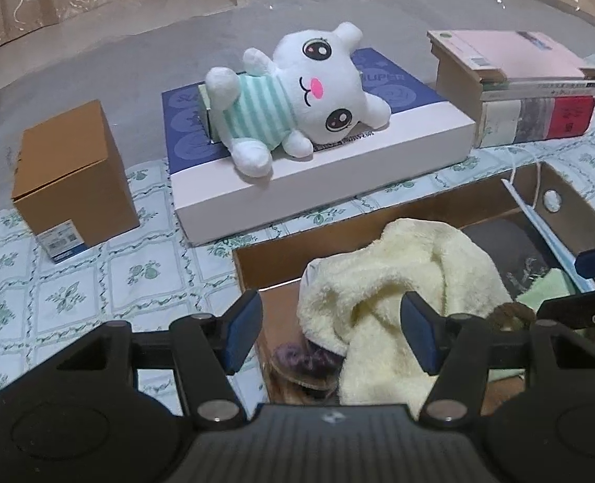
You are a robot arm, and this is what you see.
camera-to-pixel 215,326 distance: 10.7 centimeters.
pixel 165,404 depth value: 29.0 centimeters.
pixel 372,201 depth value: 42.1 centimeters.
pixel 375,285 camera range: 24.5 centimeters.
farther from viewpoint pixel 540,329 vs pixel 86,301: Pixel 86,301.
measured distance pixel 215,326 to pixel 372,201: 33.8 centimeters.
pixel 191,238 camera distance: 39.1 centimeters.
